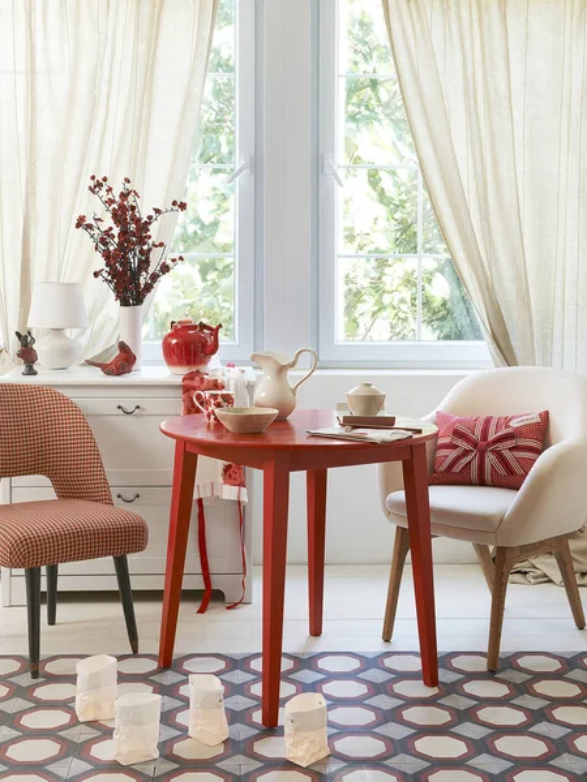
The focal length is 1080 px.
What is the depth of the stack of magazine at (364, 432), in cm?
275.8
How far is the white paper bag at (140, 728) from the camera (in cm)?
232.4
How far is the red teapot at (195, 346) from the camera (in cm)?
348.6
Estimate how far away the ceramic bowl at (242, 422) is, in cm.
267.2
